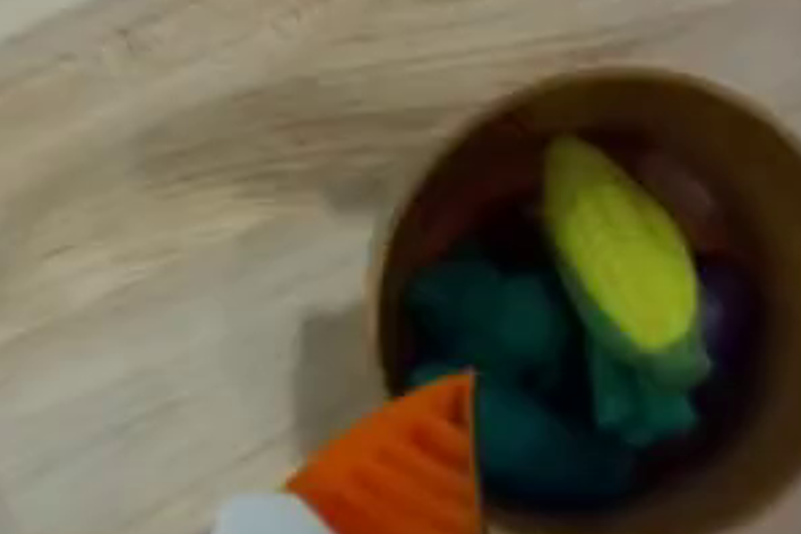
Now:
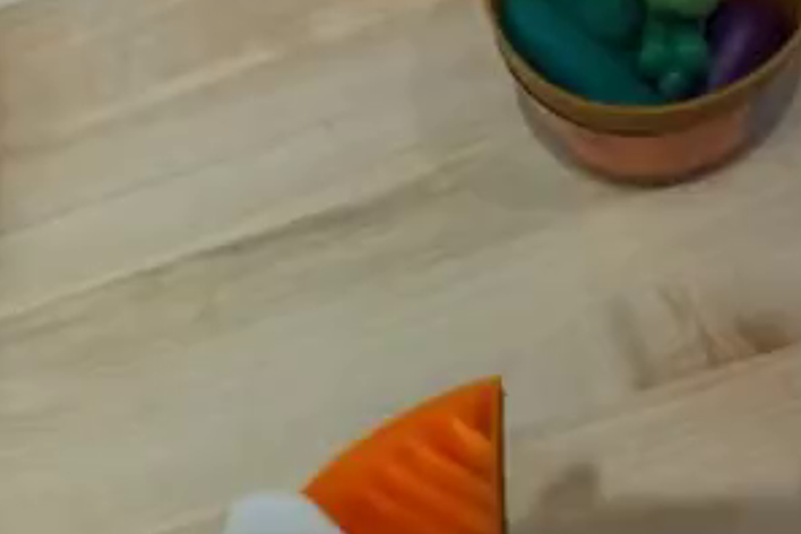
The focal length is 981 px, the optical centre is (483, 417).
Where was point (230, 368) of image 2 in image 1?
out of view
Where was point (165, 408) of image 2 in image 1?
out of view
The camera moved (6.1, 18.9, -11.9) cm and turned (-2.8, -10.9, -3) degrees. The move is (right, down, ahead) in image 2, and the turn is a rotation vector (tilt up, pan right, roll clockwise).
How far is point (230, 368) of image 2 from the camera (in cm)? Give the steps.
Same point in image 1: out of view, so can't triangulate
Depth by eye ≈ 42.7 cm
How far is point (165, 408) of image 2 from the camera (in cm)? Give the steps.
Same point in image 1: out of view, so can't triangulate
Depth by eye ≈ 42.8 cm
